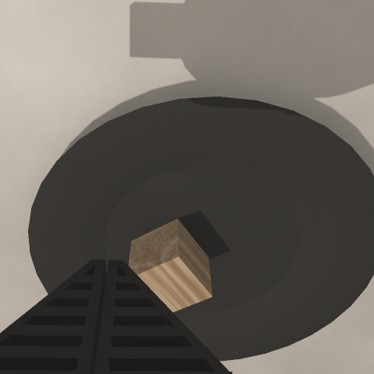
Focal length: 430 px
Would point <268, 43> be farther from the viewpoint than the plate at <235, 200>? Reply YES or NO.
NO
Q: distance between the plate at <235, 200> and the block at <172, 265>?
Approximately 5.3 centimeters
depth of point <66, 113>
Approximately 22.1 centimeters
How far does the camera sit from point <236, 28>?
Approximately 20.1 centimeters
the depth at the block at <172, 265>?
Approximately 23.5 centimeters
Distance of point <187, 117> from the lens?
Approximately 21.1 centimeters
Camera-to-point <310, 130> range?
Approximately 21.7 centimeters
